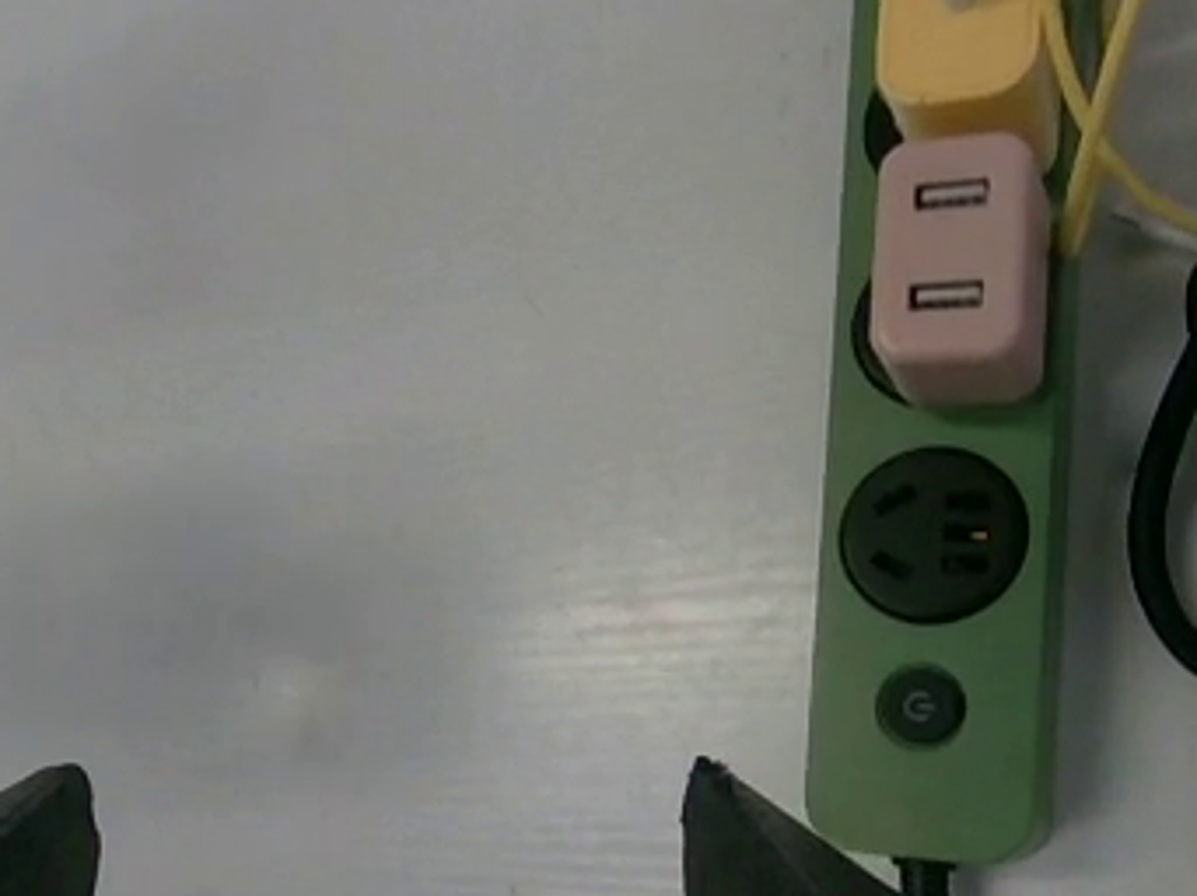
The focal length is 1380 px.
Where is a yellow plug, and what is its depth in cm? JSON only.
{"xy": [957, 71], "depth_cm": 23.7}
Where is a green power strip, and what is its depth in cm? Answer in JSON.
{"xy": [936, 712], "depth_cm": 27.3}
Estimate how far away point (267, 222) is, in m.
0.41
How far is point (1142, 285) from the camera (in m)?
0.29
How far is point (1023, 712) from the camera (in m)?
0.27
